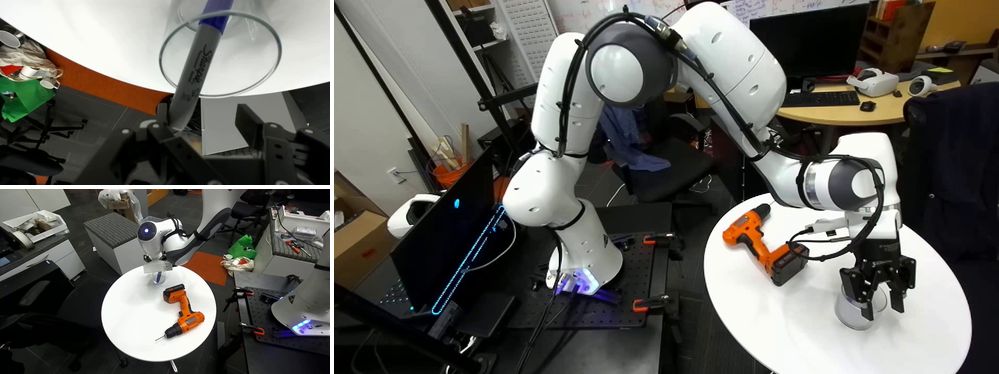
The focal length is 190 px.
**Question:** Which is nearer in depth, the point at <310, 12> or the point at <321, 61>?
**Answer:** The point at <310, 12>.

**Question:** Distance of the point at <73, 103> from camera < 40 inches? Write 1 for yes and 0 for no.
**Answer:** 0

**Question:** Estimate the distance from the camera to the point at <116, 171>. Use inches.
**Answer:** 3.6 inches.

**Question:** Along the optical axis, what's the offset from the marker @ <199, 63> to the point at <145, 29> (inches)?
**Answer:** 3.2 inches.

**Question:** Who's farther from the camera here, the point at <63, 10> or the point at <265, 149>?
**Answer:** The point at <63, 10>.

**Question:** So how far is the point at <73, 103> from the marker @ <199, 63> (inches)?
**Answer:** 77.8 inches.

